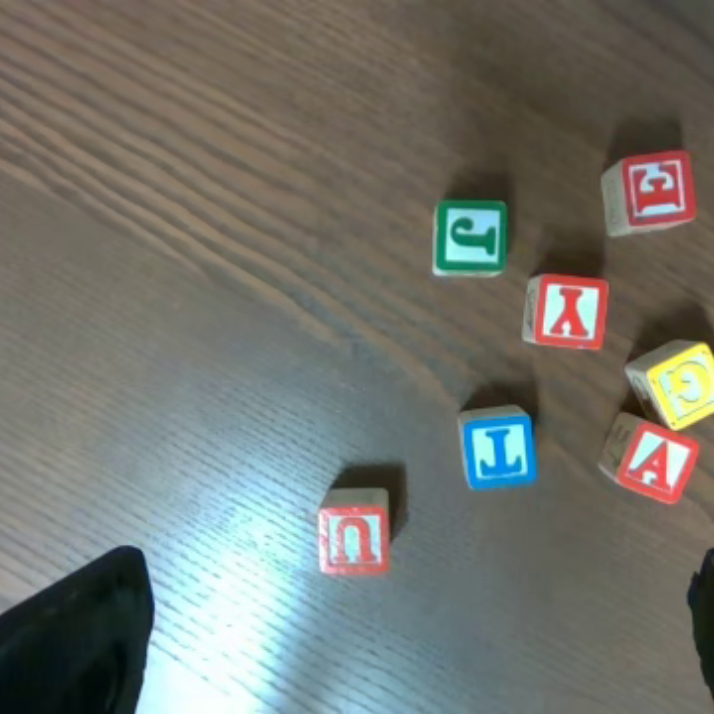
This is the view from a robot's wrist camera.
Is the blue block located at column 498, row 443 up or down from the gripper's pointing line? Down
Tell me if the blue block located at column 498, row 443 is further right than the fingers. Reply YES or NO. YES
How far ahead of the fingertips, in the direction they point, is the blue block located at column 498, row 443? Approximately 16.6 centimeters
